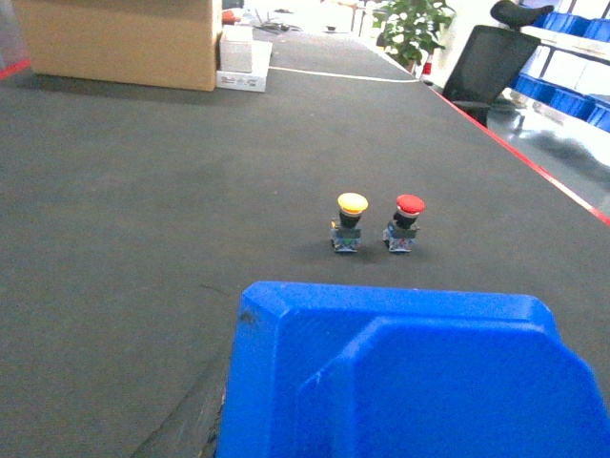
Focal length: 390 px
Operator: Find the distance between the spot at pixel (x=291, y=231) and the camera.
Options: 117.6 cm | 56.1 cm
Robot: 56.1 cm
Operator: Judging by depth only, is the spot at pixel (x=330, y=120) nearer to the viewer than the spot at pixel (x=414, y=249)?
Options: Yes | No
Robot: No
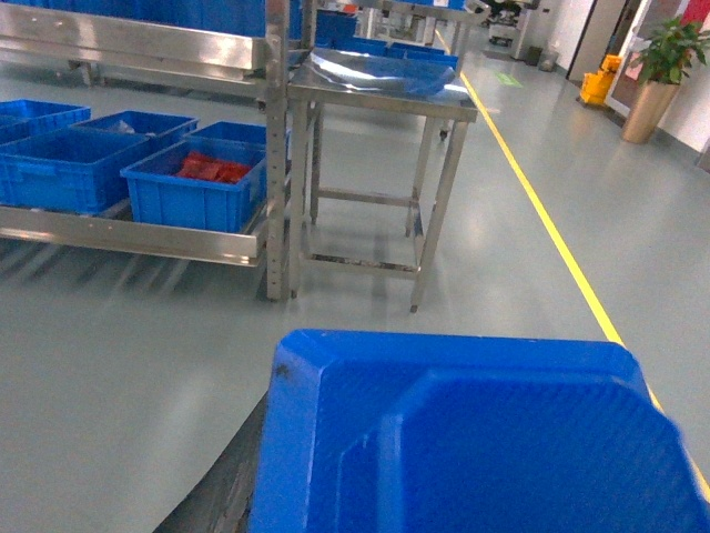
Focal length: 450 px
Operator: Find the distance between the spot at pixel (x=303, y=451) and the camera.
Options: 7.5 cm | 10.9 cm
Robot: 7.5 cm
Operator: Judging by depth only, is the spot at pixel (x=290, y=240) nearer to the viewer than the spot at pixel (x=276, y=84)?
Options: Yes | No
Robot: No
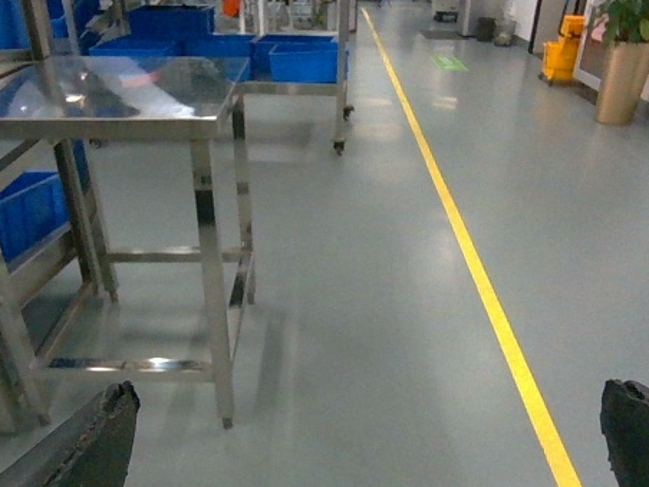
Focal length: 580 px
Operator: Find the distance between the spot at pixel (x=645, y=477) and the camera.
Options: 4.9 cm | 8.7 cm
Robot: 8.7 cm
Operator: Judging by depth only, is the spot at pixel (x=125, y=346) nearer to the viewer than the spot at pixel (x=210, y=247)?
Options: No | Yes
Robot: No
